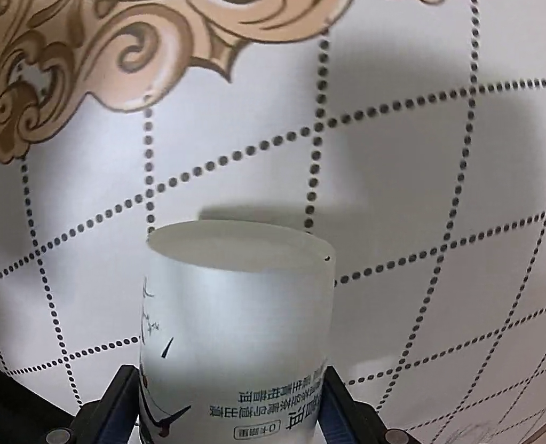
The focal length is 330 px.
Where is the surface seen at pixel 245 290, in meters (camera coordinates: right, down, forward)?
(-0.006, 0.015, 0.068)

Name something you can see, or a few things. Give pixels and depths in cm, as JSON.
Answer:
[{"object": "white paper cup", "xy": [234, 351], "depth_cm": 7.0}]

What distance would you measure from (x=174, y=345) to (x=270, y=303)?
2.6 centimetres

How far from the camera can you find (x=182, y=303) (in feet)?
0.23

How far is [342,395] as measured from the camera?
9.1 cm

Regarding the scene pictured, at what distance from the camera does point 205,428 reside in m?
0.07

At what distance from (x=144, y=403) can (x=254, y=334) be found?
0.150ft

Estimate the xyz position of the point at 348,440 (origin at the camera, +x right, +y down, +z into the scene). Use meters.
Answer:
(0.022, 0.056, 0.071)

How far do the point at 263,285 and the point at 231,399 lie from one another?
0.03 meters

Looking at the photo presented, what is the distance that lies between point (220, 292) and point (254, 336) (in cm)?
1.3

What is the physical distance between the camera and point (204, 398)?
2.75 inches

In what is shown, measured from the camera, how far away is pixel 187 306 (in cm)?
7.0

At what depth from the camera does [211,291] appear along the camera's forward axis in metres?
0.07

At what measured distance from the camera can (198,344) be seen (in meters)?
0.07

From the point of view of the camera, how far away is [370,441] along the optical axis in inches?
2.55
